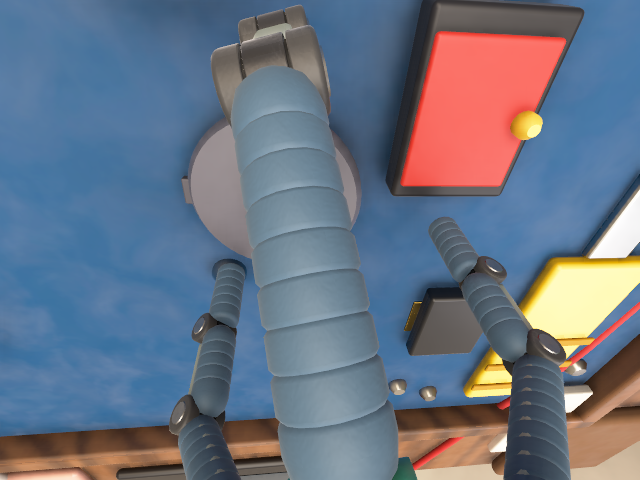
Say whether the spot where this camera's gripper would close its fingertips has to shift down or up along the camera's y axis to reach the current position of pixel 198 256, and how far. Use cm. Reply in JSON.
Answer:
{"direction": "down", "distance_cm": 3.3}

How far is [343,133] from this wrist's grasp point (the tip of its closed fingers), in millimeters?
39

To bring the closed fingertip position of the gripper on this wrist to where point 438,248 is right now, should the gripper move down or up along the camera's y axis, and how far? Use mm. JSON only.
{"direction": "down", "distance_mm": 26}

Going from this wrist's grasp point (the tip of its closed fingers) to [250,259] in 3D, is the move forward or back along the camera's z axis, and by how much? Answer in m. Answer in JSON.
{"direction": "forward", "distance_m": 0.061}

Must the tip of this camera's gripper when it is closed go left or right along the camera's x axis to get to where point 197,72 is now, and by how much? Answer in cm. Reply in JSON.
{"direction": "left", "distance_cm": 5.8}

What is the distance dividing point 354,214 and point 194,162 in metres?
0.091

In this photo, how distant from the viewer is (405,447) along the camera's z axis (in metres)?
0.528

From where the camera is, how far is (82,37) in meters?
0.145

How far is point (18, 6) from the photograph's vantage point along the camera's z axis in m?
0.137

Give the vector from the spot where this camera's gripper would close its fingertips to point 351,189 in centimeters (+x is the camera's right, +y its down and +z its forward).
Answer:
(1.6, -0.6, 0.9)

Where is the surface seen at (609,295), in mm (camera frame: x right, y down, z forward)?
(239, 46, 279)

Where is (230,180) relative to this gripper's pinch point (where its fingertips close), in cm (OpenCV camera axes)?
(-4.9, -1.1, 0.8)

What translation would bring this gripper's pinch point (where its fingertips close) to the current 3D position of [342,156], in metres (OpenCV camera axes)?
(0.011, -0.021, -0.002)

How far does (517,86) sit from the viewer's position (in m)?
0.148

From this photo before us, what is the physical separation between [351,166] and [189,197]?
0.307ft

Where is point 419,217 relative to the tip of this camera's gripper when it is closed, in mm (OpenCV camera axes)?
(65, 7, 50)

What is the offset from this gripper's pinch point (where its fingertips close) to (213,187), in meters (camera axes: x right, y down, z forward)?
(-0.059, -0.007, 0.011)

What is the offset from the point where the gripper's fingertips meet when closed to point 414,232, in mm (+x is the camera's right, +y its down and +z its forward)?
(64, 16, 58)

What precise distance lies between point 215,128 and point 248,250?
76 millimetres

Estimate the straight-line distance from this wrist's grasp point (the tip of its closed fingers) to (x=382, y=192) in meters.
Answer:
0.052
